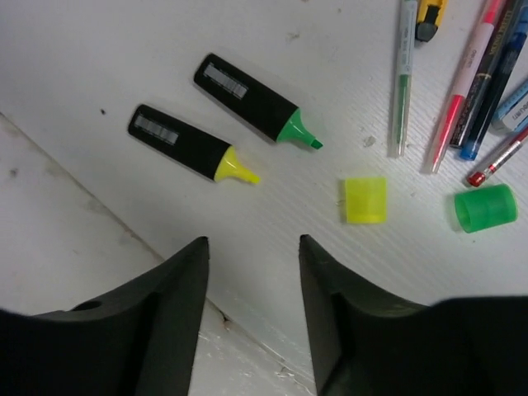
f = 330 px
Projected onto the approach axis, the distance from the fingertips to the green-tipped highlighter at column 246, row 96 comes to 11 cm.
Only counting the approach direction, the pink pen at column 481, row 37 is forward of the fingertip plane by 13 cm.
For the fingertips to be even with the red pen at column 512, row 146, the arm must advance 8 cm.
The remaining forward travel before the fingers are even with the yellow-tipped highlighter at column 209, row 156 is 8 cm.
To center on the green cap at column 484, row 208, the arm must translate right.
